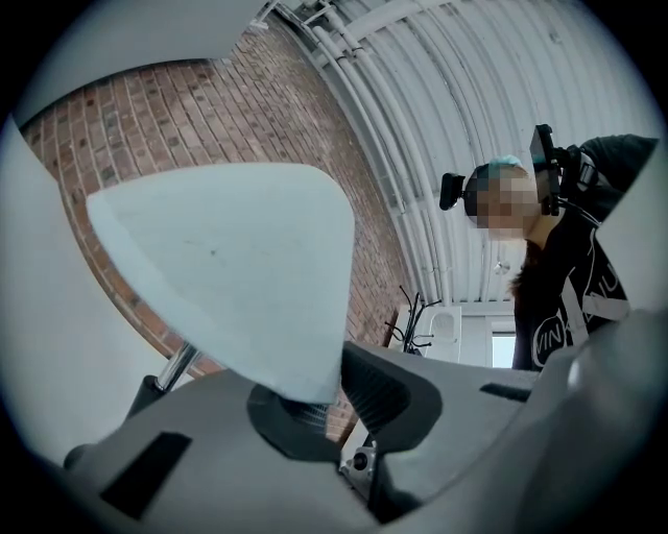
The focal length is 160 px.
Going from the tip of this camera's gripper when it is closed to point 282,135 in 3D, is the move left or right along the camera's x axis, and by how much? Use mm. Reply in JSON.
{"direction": "left", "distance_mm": 275}

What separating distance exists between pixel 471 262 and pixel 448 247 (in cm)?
41.1

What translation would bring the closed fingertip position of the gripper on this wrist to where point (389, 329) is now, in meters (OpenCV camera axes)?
(0.498, 0.546, 1.267)

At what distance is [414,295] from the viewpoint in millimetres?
2132

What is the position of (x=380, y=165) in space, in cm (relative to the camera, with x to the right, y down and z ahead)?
(44.2, -99.2, 137.9)

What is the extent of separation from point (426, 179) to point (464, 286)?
1.809m

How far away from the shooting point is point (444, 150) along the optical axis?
1.200 m

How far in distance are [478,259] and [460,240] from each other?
39.9 cm

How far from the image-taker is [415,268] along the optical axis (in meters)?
1.854

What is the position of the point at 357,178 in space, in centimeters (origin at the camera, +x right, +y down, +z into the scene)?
(16.9, -67.5, 113.3)

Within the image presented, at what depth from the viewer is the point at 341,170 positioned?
985 millimetres

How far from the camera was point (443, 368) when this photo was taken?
2.43 inches

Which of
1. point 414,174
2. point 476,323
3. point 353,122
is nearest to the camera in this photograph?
point 353,122

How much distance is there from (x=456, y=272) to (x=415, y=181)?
1.411 meters

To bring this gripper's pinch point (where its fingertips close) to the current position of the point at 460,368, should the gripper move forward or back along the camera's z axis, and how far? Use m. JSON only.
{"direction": "back", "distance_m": 0.053}

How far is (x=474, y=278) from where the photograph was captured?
1.870 m

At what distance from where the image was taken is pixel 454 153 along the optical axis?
3.829ft

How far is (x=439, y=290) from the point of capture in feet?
6.293

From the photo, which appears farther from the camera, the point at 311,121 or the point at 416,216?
the point at 416,216

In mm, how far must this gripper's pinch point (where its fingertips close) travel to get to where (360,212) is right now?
1119

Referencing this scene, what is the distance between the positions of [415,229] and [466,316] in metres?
1.814

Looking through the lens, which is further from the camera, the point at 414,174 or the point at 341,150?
the point at 414,174

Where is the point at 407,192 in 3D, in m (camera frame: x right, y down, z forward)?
(0.664, -0.676, 1.312)

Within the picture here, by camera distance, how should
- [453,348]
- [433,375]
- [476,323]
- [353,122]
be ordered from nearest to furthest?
[433,375], [453,348], [353,122], [476,323]

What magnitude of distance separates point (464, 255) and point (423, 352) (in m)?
1.518

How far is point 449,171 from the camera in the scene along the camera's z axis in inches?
51.21
